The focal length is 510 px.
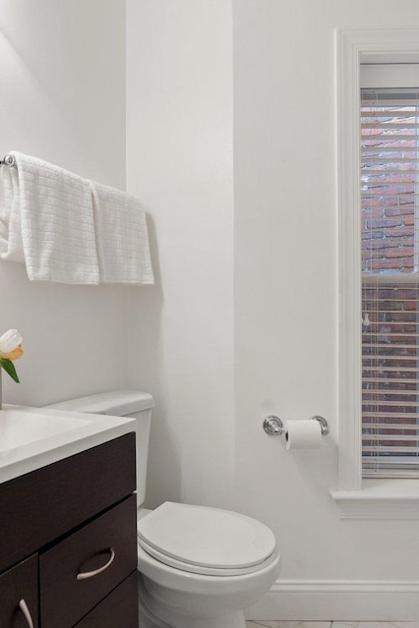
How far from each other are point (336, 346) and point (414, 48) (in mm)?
1088

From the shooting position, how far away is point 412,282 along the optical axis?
201 centimetres

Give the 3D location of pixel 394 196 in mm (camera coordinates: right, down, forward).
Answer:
(707, -455, 2014)

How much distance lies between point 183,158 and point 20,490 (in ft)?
4.71

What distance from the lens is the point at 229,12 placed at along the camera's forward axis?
1.83 m

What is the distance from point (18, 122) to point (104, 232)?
0.42 m

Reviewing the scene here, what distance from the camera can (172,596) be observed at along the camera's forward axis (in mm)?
1330

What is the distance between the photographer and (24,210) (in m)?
1.31

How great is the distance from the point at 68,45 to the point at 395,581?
2.18 meters

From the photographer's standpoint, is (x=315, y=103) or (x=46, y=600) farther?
(x=315, y=103)

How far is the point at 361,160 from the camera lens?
79.5 inches

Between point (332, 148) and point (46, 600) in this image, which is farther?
point (332, 148)

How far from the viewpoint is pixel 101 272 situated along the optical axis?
5.41 ft

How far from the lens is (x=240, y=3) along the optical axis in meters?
1.83

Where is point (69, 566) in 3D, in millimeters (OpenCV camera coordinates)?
(-256, 459, 914)

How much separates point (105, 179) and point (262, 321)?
784 millimetres

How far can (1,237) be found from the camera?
1.35m

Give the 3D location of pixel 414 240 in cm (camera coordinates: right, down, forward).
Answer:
(78, -28, 202)

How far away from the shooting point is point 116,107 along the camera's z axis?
6.39ft

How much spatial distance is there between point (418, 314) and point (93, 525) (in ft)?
4.98

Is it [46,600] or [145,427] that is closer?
[46,600]
